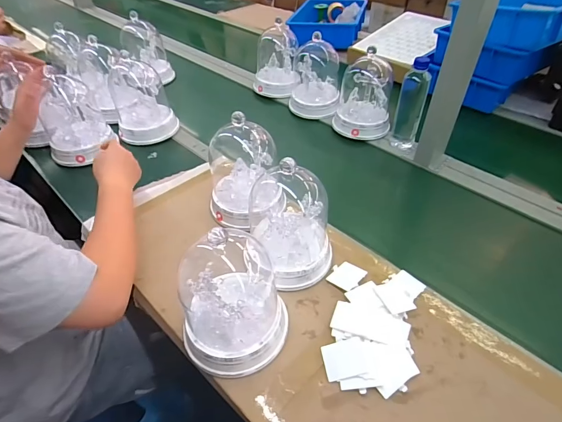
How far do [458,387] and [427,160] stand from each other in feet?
1.663

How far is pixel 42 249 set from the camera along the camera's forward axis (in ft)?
1.523

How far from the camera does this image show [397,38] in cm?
131.0

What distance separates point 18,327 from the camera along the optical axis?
0.447 metres

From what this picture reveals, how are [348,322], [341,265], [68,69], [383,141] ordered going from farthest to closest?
[68,69]
[383,141]
[341,265]
[348,322]

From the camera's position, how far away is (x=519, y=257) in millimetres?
870

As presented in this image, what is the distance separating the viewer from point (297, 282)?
575 millimetres

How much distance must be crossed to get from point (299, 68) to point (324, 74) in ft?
0.246

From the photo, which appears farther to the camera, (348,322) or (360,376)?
(348,322)

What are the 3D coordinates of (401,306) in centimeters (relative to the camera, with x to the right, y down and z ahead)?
(19.0, 15.0, 54.2)

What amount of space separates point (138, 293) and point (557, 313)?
1018 millimetres

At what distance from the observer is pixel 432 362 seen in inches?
19.24

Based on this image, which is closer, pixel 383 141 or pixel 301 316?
pixel 301 316

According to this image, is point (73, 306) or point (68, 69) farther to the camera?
point (68, 69)

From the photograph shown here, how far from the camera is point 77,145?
2.778 ft

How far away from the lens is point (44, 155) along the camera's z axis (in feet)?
2.950

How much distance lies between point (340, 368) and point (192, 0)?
239.4cm

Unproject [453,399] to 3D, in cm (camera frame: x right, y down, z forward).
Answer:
(22.9, 24.8, 45.3)

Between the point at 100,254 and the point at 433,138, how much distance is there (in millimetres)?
702

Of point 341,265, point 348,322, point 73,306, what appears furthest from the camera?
point 341,265

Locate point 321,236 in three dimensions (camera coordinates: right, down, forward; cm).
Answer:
(7.0, 4.2, 58.6)

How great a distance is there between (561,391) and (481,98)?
0.820 meters

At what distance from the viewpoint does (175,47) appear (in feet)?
3.989
